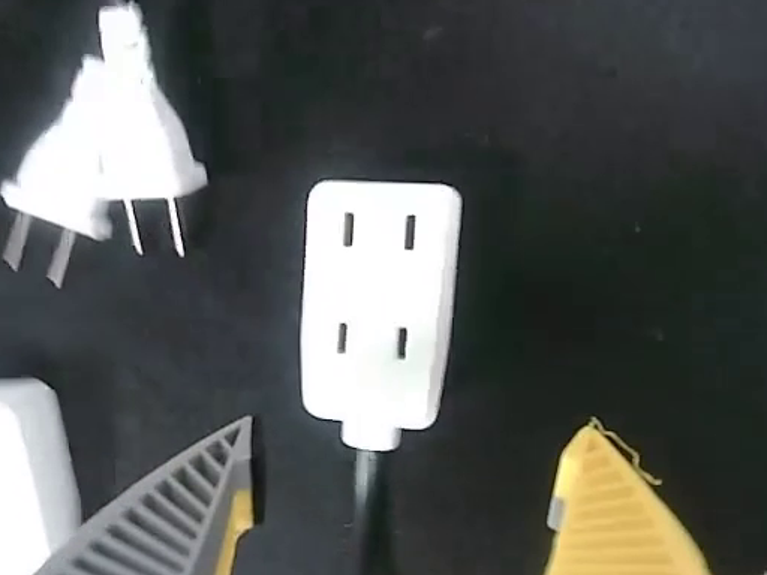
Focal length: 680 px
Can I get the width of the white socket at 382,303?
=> About 3.0 cm.
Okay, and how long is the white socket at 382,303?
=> About 5.7 cm.
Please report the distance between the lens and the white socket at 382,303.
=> About 13.6 cm.
